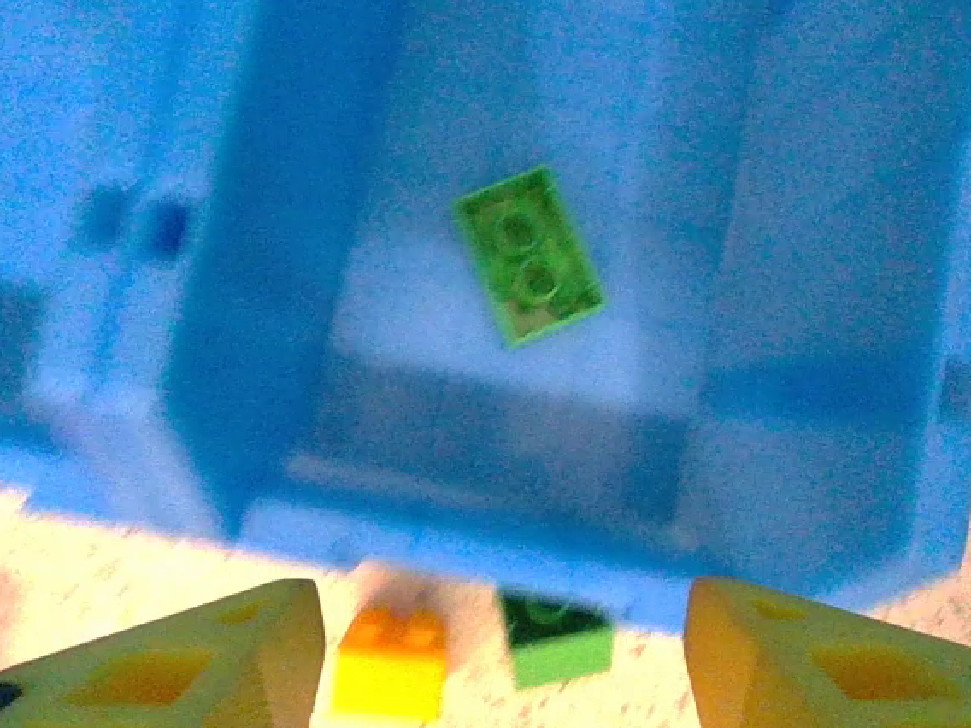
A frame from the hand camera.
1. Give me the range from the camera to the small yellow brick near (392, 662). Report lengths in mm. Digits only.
188
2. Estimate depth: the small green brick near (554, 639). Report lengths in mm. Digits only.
192
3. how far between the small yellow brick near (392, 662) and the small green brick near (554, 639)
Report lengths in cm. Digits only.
4.7
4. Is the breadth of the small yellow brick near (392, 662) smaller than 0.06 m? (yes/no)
Yes.
